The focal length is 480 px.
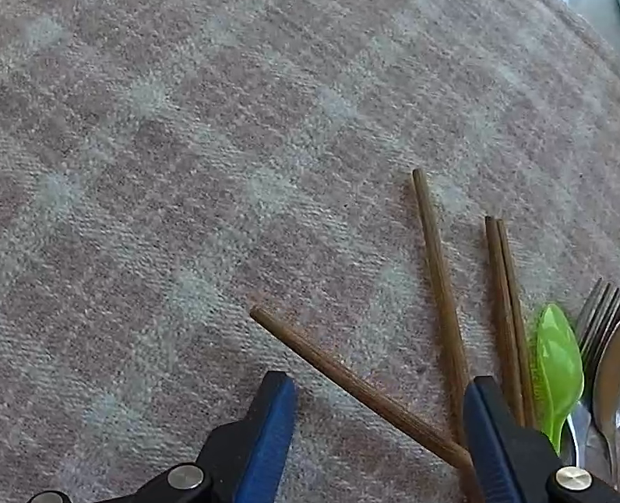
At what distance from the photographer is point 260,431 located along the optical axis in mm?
95

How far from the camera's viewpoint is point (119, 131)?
0.132 metres

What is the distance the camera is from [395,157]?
0.524 ft

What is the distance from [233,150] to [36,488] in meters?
0.111

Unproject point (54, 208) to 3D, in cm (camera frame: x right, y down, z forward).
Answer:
(-7.1, -1.2, 12.0)

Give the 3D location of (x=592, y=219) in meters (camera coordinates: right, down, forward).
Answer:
(0.125, -0.015, 0.187)

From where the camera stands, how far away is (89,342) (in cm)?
11.4

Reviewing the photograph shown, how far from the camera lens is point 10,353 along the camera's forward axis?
0.106 metres

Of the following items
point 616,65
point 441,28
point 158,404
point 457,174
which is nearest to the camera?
point 158,404

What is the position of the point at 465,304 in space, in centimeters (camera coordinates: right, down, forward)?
(5.1, 1.8, 15.3)

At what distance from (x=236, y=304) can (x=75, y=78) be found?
0.087 m

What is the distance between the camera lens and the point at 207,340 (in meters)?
0.124

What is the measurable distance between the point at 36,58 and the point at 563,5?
0.915 ft

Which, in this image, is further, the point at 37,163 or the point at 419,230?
the point at 419,230

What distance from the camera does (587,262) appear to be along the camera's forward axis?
7.07 inches

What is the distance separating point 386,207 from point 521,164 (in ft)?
0.229

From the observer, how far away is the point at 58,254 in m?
0.117

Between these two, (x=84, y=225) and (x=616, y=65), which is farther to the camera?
(x=616, y=65)

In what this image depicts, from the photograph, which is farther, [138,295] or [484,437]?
[138,295]

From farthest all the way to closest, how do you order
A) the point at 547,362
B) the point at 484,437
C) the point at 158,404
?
the point at 547,362
the point at 158,404
the point at 484,437

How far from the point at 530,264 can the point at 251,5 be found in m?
0.142

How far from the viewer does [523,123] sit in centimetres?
18.8

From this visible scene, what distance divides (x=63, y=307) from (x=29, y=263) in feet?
0.051
